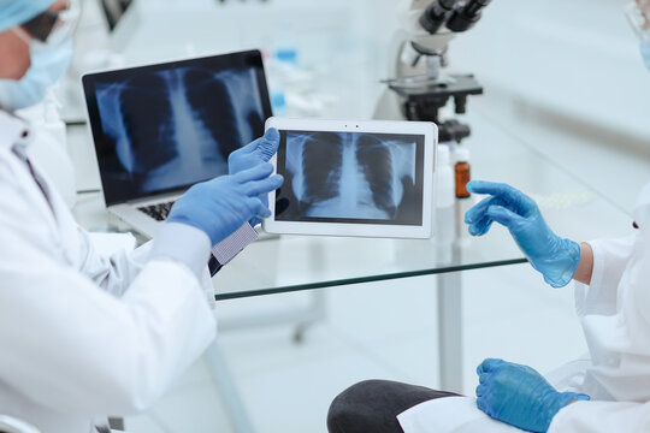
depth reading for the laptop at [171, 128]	2.1 m
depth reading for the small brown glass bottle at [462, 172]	2.1 m
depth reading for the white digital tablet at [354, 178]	1.9 m
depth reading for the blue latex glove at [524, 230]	1.8 m
